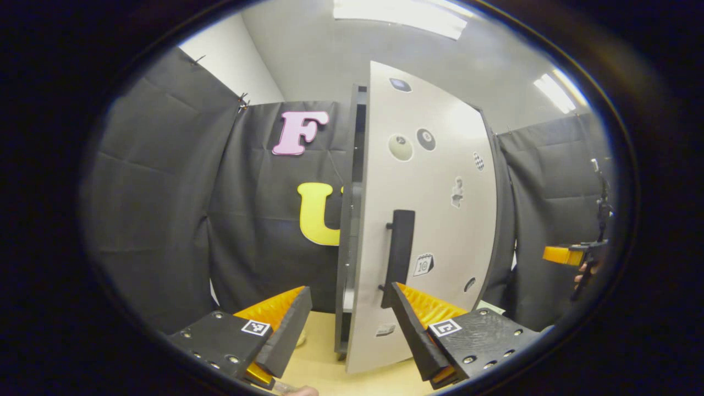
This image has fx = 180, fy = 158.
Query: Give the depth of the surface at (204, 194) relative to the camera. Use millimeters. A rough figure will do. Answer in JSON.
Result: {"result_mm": 718}
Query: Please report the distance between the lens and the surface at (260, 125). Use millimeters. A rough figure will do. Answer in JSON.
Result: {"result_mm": 926}
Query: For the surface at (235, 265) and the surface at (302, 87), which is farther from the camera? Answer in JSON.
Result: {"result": "surface at (302, 87)"}
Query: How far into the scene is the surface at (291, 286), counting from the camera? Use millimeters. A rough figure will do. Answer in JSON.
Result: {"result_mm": 786}
